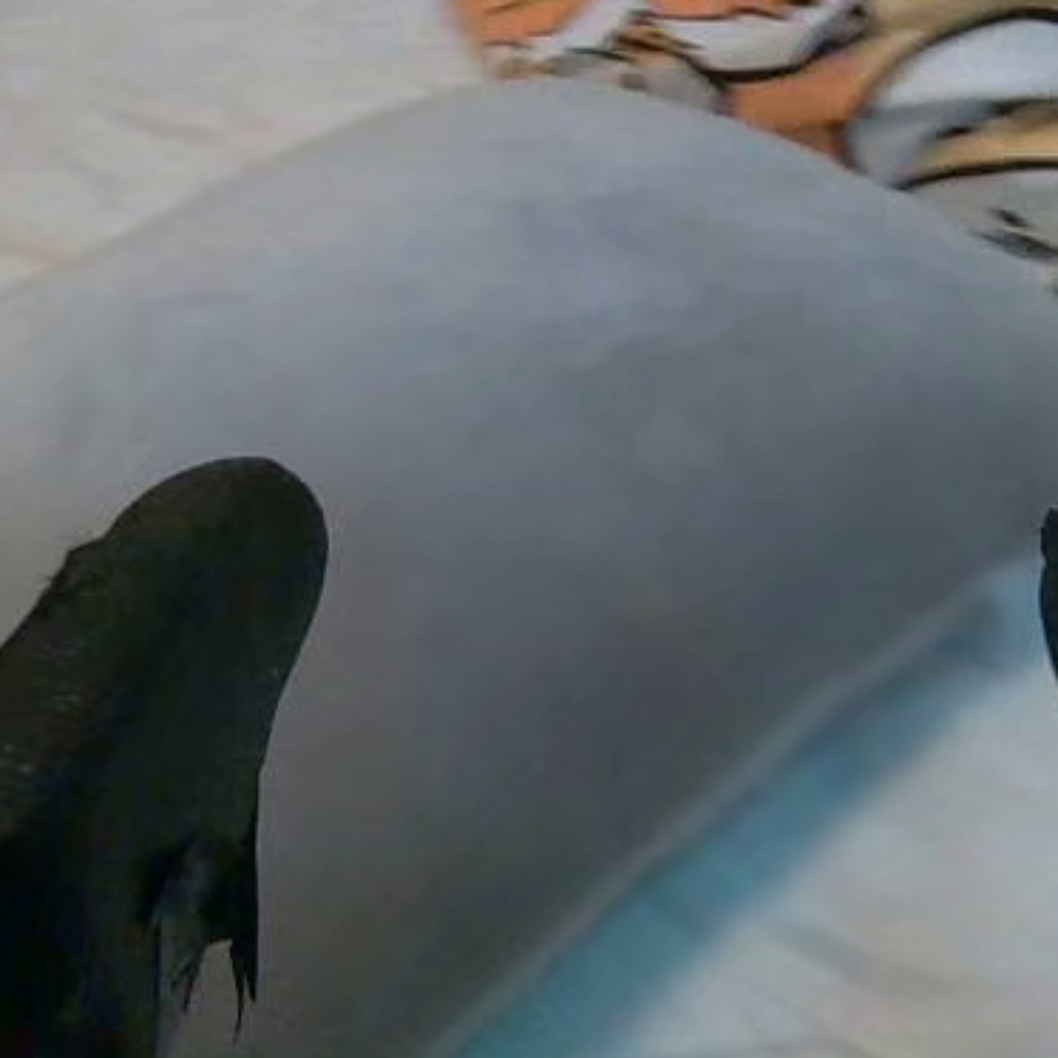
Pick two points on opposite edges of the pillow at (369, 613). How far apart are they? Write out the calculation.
Physical size ~ 17.0 cm
Endpoints: (175, 216), (538, 957)
Size in pixels = sqrt((538 - 175)**2 + (957 - 216)**2) = 825 px
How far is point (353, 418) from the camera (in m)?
0.20
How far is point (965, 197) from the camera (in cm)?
45.1
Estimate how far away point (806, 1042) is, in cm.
25.3
